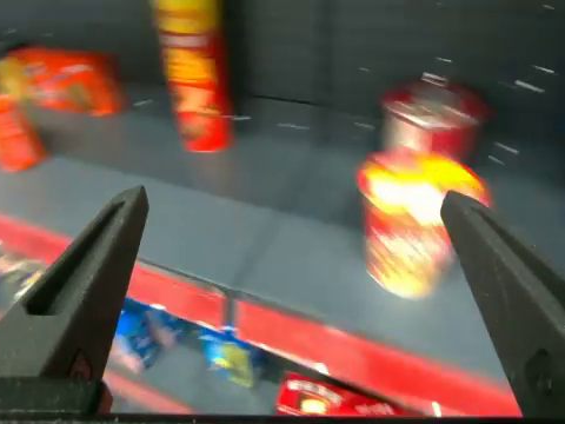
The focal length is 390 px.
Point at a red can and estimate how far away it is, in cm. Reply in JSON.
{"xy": [434, 112], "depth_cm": 39.5}
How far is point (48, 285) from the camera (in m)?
0.083
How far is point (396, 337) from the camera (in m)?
0.321
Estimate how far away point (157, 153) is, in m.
0.572
